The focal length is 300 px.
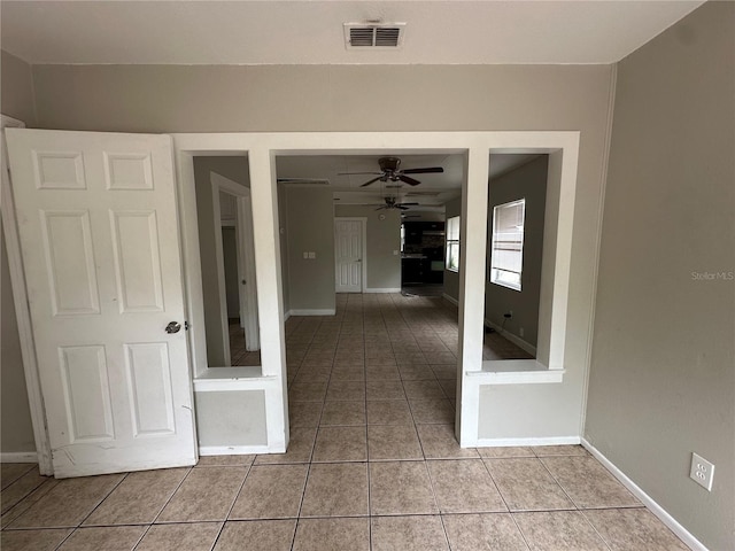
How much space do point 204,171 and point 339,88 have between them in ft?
5.47

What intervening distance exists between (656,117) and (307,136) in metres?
1.88

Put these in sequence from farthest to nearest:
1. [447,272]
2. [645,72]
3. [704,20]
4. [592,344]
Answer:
[447,272] → [592,344] → [645,72] → [704,20]

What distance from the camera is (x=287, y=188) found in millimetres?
5469

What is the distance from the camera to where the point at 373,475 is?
1.82 meters

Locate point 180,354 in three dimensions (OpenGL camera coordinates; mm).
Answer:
(-1152, -486, -1827)

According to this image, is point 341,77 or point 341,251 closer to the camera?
point 341,77

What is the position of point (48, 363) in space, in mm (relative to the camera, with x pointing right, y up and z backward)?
(-1866, -514, -1733)

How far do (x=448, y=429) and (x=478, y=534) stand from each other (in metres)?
0.81

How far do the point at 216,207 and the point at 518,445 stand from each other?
128 inches

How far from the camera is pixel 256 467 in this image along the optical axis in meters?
1.90

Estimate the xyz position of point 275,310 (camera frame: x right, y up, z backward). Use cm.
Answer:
(-60, -23, -192)

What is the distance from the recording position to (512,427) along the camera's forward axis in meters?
2.06

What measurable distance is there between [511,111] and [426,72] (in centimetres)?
57

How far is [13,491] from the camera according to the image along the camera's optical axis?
172 centimetres

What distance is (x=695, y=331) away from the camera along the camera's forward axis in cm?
136

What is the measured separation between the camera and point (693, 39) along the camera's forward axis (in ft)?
4.47

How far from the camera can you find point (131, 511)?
160 centimetres

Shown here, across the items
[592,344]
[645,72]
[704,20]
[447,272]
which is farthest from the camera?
[447,272]

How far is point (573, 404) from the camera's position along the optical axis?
2.05 metres

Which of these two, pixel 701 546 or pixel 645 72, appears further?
pixel 645 72

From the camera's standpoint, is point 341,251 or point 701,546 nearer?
point 701,546

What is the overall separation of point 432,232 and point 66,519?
11.1m
